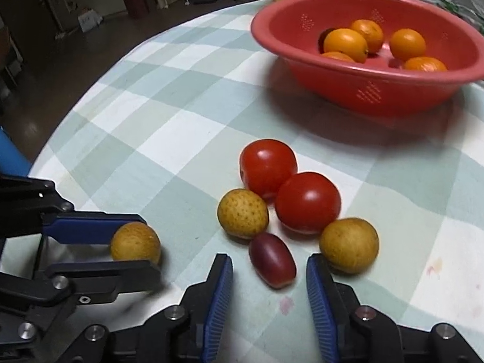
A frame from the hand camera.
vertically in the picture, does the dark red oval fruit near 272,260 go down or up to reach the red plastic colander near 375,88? Up.
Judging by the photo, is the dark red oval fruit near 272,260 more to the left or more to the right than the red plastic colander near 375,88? Left.
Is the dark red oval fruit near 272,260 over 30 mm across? Nope.
